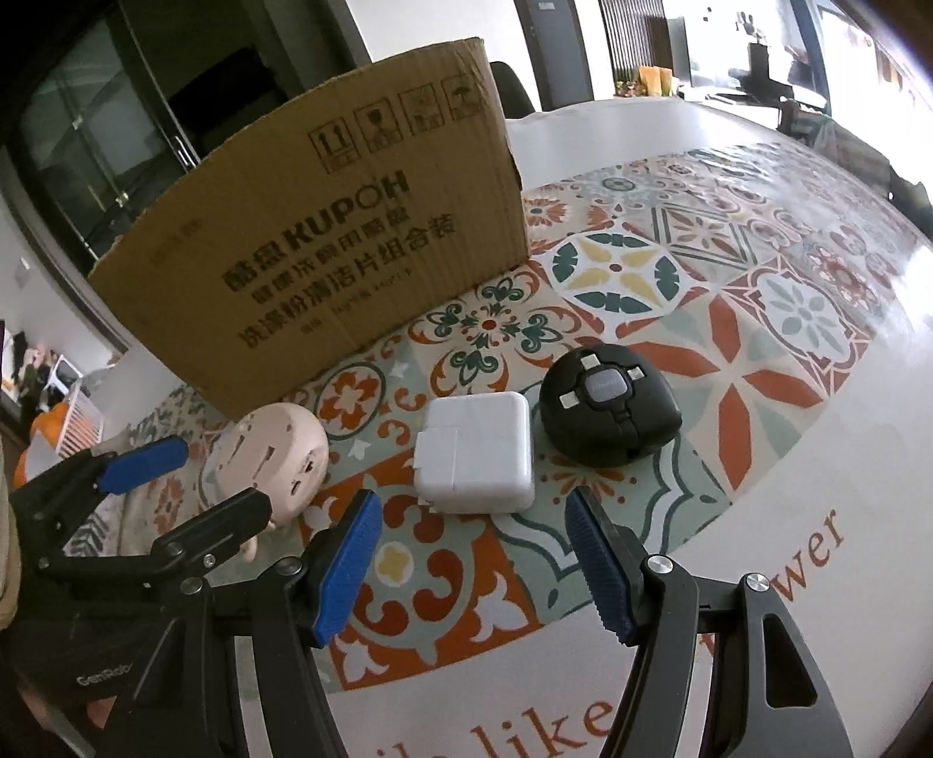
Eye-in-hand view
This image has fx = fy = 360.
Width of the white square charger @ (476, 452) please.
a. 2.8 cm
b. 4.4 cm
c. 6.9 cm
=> b
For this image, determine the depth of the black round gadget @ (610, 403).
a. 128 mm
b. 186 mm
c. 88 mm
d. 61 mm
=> a
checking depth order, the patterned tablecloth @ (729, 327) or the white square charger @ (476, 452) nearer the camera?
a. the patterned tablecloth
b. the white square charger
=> b
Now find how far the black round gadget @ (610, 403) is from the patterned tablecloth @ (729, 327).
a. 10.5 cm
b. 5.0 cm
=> a
